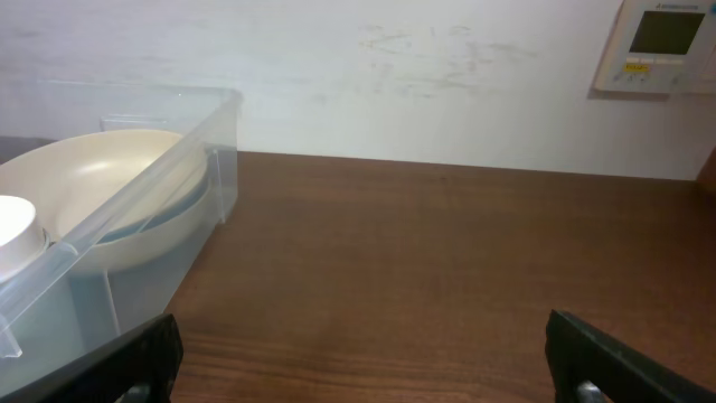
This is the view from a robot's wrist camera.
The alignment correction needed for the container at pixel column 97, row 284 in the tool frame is 15.4 cm left and 6.4 cm down.
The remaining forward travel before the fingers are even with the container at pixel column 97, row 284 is 10.2 cm.
